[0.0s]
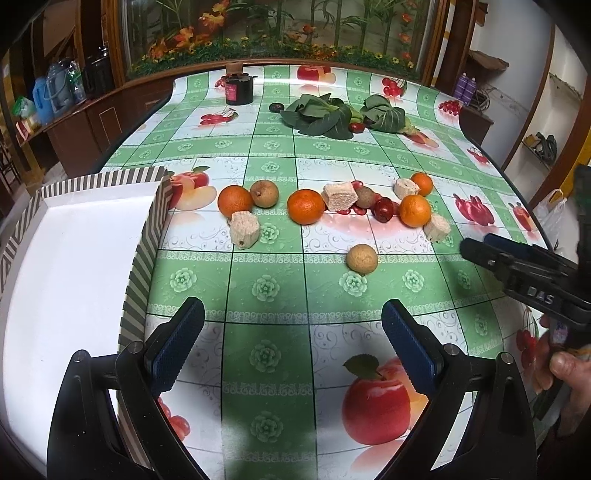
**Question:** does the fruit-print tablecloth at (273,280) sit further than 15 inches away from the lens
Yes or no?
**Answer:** No.

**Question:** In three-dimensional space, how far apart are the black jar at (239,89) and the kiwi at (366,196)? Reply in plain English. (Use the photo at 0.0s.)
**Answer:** In the real scene, the black jar at (239,89) and the kiwi at (366,196) are separated by 13.2 inches, point to point.

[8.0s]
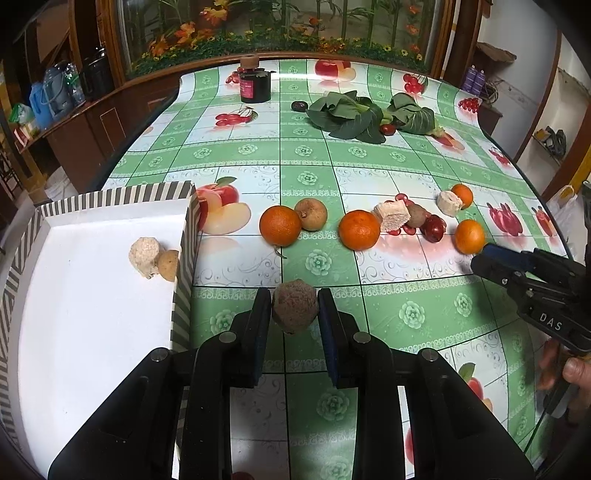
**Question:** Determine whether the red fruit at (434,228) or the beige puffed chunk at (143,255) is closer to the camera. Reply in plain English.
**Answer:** Of the two, the red fruit at (434,228) and the beige puffed chunk at (143,255), the one nearest the camera is the beige puffed chunk.

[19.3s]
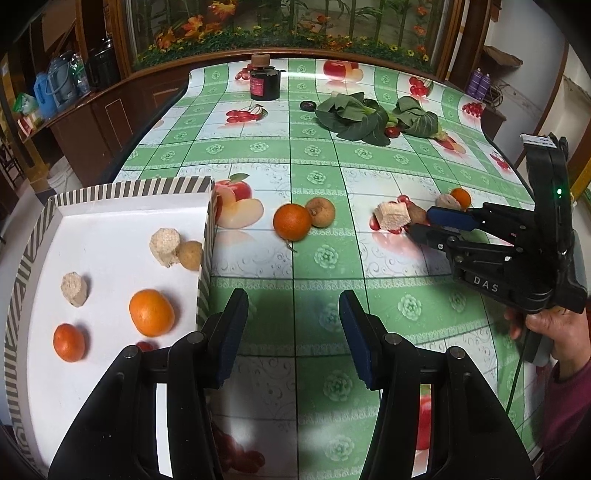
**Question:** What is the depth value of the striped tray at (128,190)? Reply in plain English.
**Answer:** The distance between the lens and the striped tray at (128,190) is 6.9 inches.

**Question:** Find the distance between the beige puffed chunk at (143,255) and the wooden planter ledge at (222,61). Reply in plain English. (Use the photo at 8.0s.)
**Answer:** The distance separating the beige puffed chunk at (143,255) and the wooden planter ledge at (222,61) is roughly 43.0 inches.

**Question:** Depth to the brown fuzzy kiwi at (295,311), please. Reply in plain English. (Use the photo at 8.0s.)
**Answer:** From the lens, the brown fuzzy kiwi at (295,311) is about 4.2 inches away.

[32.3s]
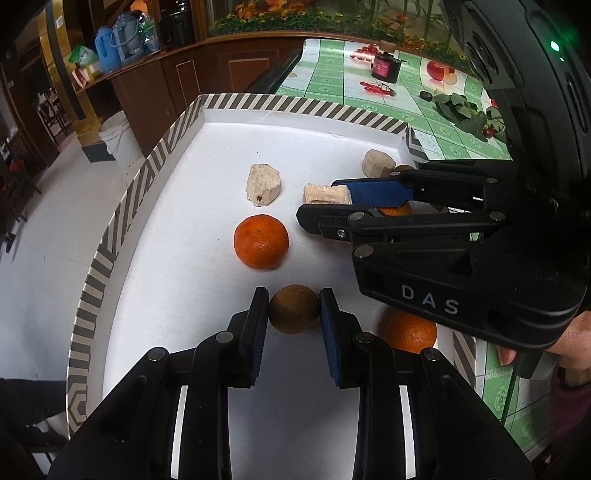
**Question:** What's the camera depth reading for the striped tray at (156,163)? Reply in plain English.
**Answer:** The camera is separated from the striped tray at (156,163) by 5.7 inches.

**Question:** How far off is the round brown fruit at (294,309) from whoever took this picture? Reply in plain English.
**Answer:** The round brown fruit at (294,309) has a depth from the camera of 4.3 inches.

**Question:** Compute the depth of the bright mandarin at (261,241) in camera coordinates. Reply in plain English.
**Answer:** Measured from the camera, the bright mandarin at (261,241) is 4.9 inches away.

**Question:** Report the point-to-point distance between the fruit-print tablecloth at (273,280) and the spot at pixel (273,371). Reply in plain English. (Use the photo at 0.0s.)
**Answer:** The Euclidean distance from the fruit-print tablecloth at (273,280) to the spot at pixel (273,371) measures 2.7 inches.

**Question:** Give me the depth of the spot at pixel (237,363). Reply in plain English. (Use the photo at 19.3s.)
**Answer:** The depth of the spot at pixel (237,363) is 5.4 inches.

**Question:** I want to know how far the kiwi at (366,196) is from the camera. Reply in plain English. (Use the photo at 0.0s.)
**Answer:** Along the camera's viewing axis, the kiwi at (366,196) is 8.3 inches out.

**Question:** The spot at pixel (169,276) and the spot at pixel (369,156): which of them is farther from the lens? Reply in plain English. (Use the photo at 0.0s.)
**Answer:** Ranking the spot at pixel (169,276) and the spot at pixel (369,156) by depth, the farther comes out as the spot at pixel (369,156).

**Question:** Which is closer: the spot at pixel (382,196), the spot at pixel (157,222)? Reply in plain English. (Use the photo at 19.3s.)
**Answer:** Of the spot at pixel (382,196) and the spot at pixel (157,222), the one in front from the camera's view is the spot at pixel (157,222).

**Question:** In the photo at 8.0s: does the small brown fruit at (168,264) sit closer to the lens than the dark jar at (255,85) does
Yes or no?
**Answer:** Yes.

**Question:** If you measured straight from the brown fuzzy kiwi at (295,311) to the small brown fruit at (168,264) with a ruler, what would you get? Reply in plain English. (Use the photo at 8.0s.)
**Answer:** The straight-line distance between the brown fuzzy kiwi at (295,311) and the small brown fruit at (168,264) is 3.7 inches.

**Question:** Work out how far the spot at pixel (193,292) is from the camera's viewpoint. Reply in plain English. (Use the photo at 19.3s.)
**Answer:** Looking through the camera, the spot at pixel (193,292) is about 6.3 inches away.

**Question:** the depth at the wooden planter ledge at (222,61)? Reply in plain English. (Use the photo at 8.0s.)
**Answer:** The distance between the camera and the wooden planter ledge at (222,61) comes out to 30.8 inches.

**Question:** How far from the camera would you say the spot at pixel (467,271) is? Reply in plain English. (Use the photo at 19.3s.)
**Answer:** The depth of the spot at pixel (467,271) is 4.9 inches.

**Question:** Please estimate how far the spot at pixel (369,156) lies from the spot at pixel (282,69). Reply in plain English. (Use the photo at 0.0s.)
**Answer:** The straight-line distance between the spot at pixel (369,156) and the spot at pixel (282,69) is 13.1 inches.

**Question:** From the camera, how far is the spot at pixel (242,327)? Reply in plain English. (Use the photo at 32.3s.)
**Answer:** The spot at pixel (242,327) is at a depth of 3.4 inches.

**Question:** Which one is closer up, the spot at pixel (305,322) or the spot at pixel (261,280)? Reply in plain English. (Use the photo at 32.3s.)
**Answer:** Depth-wise, of the spot at pixel (305,322) and the spot at pixel (261,280), the nearer is the spot at pixel (305,322).

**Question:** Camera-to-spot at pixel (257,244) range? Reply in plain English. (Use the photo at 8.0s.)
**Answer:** Relative to the camera, the spot at pixel (257,244) sits at a depth of 7.1 inches.

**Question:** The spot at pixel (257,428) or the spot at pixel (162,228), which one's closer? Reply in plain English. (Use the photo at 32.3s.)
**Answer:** Measured from the camera, the closer of the spot at pixel (162,228) and the spot at pixel (257,428) is the spot at pixel (257,428).

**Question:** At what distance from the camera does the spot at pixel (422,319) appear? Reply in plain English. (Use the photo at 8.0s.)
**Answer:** By my estimate, the spot at pixel (422,319) is 5.8 inches from the camera.

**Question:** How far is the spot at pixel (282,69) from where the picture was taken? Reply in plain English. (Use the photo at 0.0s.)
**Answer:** Along the camera's viewing axis, the spot at pixel (282,69) is 16.5 inches out.

